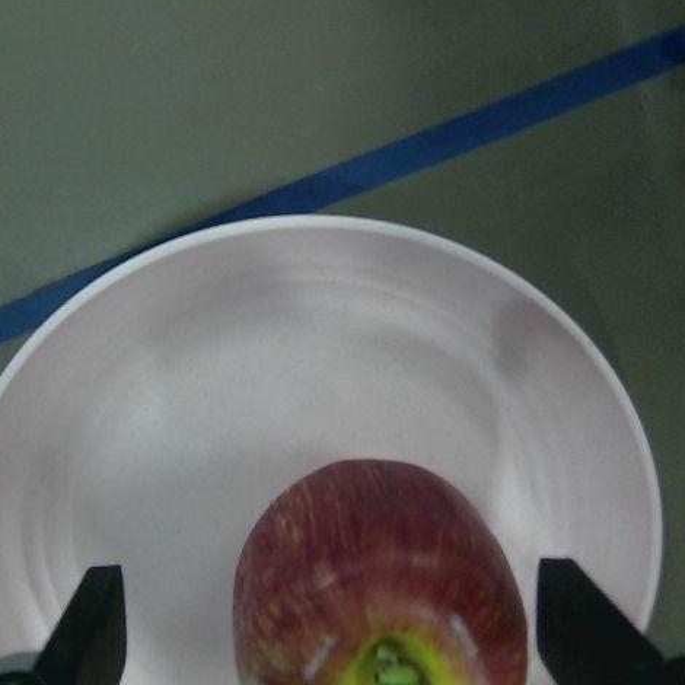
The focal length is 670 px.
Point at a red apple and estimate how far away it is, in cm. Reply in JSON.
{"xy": [373, 574], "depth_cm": 14.5}
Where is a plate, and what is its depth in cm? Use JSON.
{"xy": [260, 350], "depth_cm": 19.6}
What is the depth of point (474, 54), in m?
0.18
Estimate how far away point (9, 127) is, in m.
0.18
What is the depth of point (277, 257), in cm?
17.6
